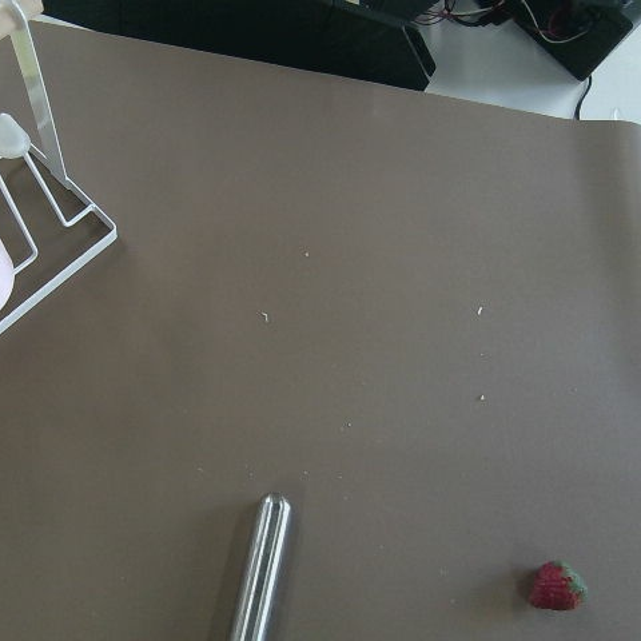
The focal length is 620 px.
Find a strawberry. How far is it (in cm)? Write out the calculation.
Pixel: (560, 588)
Edge pixels: (558, 561), (558, 609)
Size in the image = 609 - 561 = 48 px
Physical size ≈ 3.2 cm
Depth = focal length · physical size / size in the image = 620 · 3.2 / 48 = 41.3 cm
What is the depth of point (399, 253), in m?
0.506
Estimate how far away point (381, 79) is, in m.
0.563
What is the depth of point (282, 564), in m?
0.418
